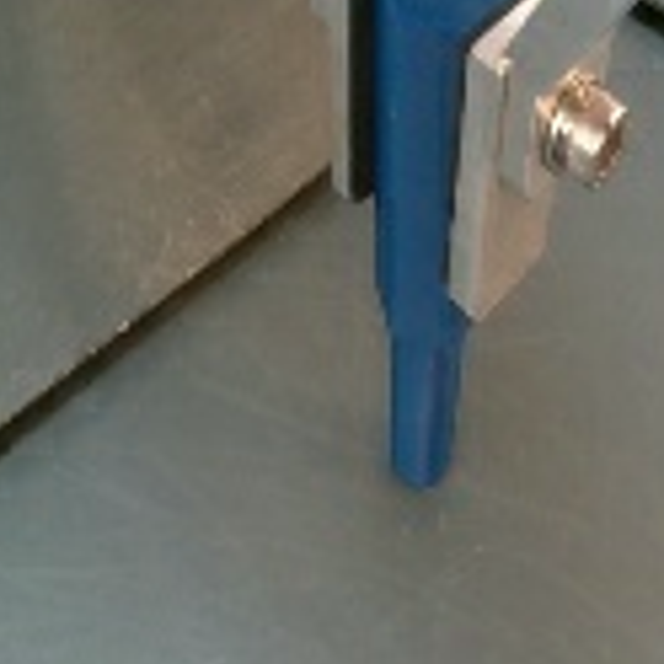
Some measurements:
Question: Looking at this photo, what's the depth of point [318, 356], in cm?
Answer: 22.1 cm.

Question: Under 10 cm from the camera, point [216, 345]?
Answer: No.

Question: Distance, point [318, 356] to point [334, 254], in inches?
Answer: 1.1 in.

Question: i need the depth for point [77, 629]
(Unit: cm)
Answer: 18.7 cm.

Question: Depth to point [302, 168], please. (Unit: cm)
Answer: 24.4 cm.

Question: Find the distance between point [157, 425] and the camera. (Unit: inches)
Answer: 8.4 in.

